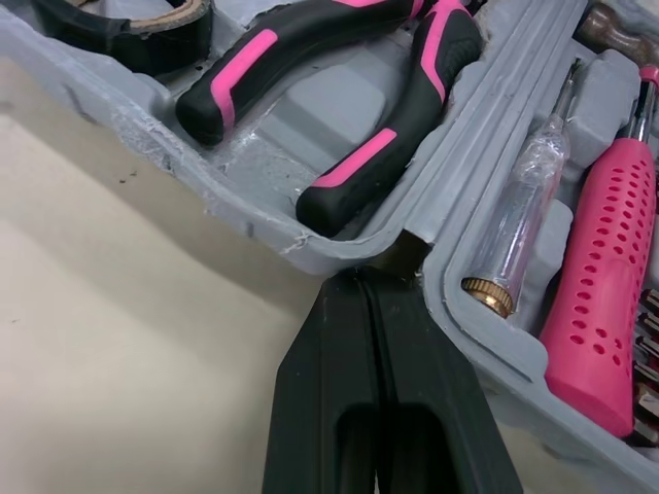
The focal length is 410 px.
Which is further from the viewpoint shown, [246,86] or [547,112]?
[547,112]

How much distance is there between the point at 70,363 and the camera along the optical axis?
82 millimetres

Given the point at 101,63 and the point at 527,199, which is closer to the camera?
the point at 101,63

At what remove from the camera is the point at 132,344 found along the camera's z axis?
86mm

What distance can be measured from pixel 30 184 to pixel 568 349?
132mm

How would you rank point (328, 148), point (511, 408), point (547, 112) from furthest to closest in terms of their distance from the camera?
point (547, 112), point (328, 148), point (511, 408)

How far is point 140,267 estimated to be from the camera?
0.307ft

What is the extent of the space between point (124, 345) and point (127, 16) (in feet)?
0.279

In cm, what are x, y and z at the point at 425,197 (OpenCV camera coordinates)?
(2.4, -1.2, 9.7)

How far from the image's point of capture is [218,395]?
3.39 inches

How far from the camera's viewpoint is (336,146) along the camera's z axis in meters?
0.109

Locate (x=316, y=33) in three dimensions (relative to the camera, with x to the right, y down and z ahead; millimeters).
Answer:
(-3, -60, 114)

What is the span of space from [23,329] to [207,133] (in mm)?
57

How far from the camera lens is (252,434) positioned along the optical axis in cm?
8.4

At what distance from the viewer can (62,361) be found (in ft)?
0.268

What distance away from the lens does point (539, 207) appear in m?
0.113

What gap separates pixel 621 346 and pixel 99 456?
11.6 cm

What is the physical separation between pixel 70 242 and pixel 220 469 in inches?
2.39

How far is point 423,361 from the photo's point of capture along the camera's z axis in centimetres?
6.3

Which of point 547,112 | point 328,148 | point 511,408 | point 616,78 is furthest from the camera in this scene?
point 616,78

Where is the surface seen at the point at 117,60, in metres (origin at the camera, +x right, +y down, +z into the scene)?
(-0.049, -0.043, 0.094)

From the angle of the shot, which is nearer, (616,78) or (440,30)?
(440,30)

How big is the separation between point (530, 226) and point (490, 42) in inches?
2.87
